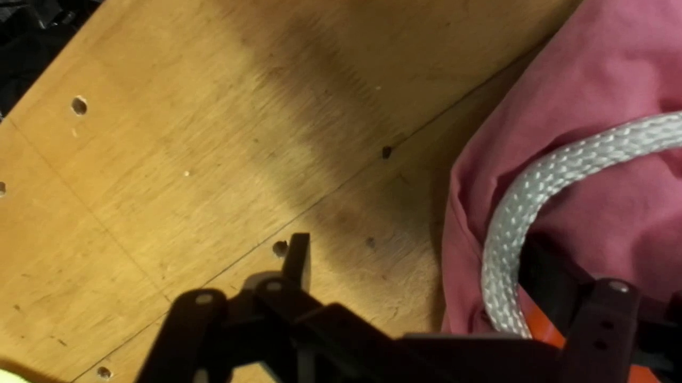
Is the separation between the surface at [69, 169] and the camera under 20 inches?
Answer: yes
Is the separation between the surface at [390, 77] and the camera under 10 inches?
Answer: yes
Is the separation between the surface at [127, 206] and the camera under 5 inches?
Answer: no
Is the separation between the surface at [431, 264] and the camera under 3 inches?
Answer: no
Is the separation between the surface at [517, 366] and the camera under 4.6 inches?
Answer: yes
